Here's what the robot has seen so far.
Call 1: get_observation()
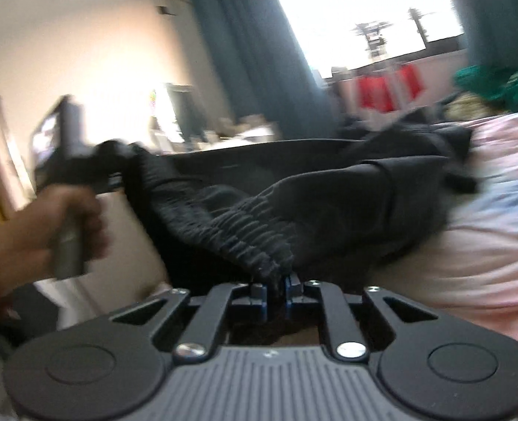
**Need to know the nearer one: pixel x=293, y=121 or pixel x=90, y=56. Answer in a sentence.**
Pretty sure it's pixel x=90, y=56.

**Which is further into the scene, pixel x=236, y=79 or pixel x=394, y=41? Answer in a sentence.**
Pixel x=236, y=79 is more distant.

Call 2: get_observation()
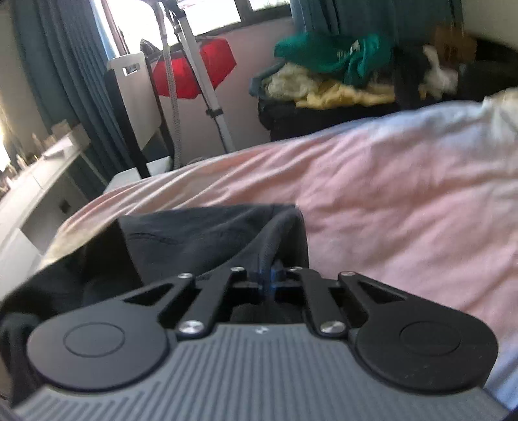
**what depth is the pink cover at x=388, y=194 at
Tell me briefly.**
Roughly 0.8 feet from the viewpoint.

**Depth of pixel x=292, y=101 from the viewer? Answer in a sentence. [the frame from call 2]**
That's 3.3 feet.

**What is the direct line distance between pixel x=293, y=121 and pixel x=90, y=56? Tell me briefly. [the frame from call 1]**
5.3 feet or so.

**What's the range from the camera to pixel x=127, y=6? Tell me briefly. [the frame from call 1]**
5.1 feet, roughly.

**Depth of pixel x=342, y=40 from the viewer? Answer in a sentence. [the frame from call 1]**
The depth is 5.6 feet.

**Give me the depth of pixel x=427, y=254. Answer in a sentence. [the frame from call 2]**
Pixel x=427, y=254 sits about 0.6 feet away.

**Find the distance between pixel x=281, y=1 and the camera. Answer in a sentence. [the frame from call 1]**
It's roughly 5.4 feet from the lens.

